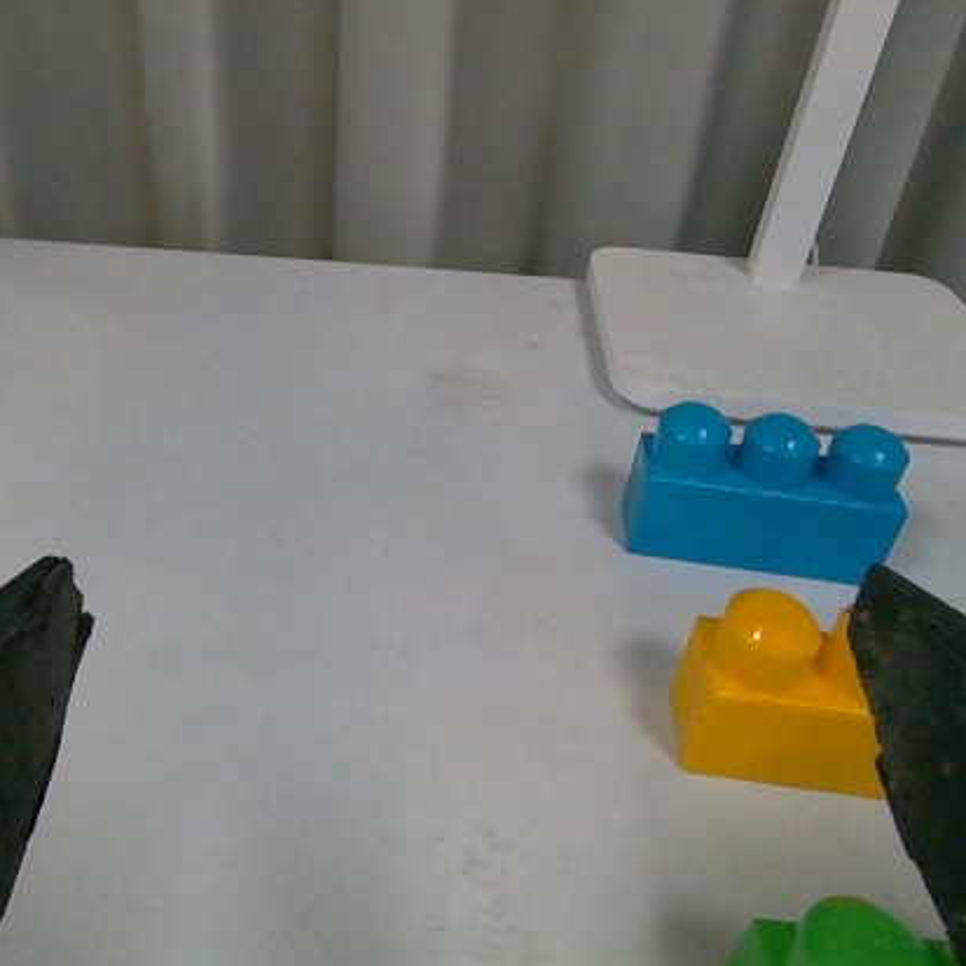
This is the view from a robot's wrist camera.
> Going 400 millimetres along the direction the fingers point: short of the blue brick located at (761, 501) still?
no
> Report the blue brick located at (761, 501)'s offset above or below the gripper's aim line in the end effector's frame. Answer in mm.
The up/down offset of the blue brick located at (761, 501) from the tool axis, in gripper coordinates, is 131 millimetres down.
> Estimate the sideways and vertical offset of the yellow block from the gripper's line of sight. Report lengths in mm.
To center the yellow block on the tool axis, the gripper moves 103 millimetres right and 132 millimetres down.
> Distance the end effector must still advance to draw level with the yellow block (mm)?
Measured along the approach axis, the fingertips are short of the yellow block by 111 millimetres.
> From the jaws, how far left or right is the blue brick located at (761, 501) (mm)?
The sideways correction needed to align the end effector with the blue brick located at (761, 501) is 135 millimetres right.
